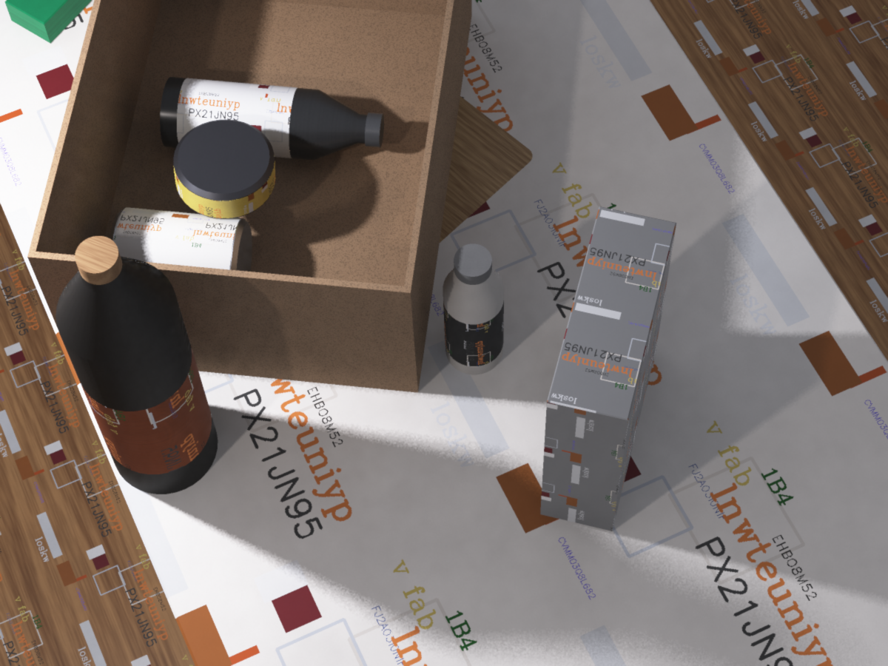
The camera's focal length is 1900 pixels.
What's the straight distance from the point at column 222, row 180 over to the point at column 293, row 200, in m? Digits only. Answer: 0.12
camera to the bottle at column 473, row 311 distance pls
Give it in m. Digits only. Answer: 1.51
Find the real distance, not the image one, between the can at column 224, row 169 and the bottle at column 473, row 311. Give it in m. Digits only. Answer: 0.25
